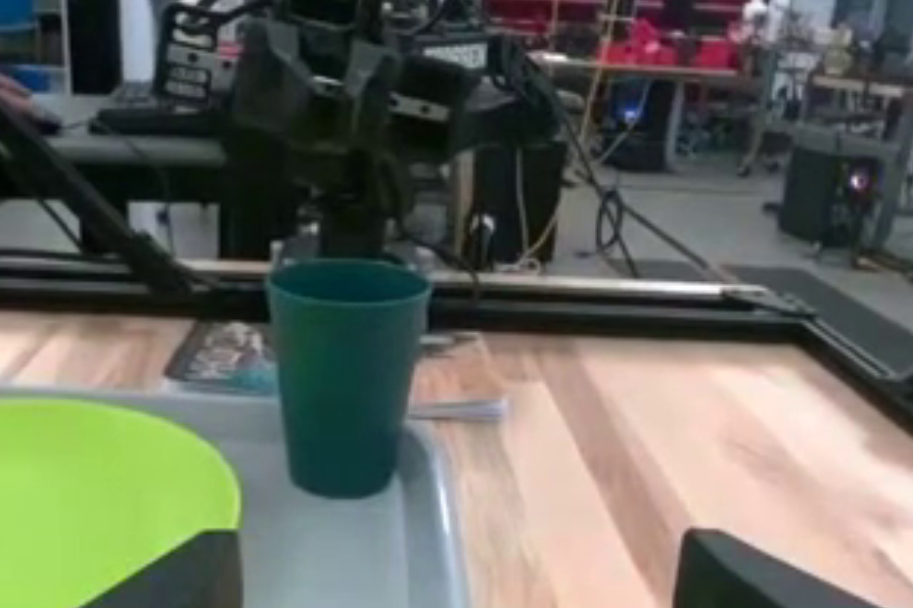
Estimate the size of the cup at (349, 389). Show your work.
Physical span ≈ 12.2 cm
Opposite edges: (349, 262), (349, 497)
Span in pixels = 497 - 262 = 235 px
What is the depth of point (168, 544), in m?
0.417
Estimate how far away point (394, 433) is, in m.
0.488
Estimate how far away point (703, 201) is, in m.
4.380
